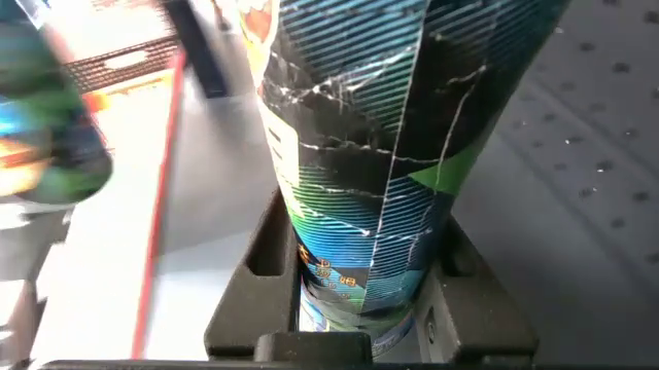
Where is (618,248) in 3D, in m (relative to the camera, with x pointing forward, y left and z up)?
(0.191, -0.169, -0.037)

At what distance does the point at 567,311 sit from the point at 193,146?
12.46 inches

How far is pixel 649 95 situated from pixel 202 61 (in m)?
0.352

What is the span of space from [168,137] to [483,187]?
0.294 meters

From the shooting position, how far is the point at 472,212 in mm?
235

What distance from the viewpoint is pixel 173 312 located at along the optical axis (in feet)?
0.704

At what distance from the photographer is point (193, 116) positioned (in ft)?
1.164

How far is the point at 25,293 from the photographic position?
35.6 centimetres

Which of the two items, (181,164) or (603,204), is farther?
(181,164)

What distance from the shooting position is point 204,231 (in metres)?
0.252

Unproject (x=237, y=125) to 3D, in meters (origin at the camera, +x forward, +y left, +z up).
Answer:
(0.336, 0.090, 0.059)

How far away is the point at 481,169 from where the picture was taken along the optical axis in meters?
0.258

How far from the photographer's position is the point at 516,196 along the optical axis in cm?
23.5

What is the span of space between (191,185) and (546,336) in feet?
0.894

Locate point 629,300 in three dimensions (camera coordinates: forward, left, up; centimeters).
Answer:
(18.1, -16.6, -6.4)

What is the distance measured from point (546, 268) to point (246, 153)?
0.807 ft

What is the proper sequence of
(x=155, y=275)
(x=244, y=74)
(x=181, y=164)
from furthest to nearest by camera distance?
(x=244, y=74), (x=181, y=164), (x=155, y=275)

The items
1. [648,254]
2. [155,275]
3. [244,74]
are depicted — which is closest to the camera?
[648,254]

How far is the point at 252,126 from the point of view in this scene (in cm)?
33.2

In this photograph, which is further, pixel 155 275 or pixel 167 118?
pixel 167 118

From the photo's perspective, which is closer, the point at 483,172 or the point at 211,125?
the point at 483,172

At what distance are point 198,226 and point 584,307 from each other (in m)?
0.256

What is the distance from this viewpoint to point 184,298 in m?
0.220
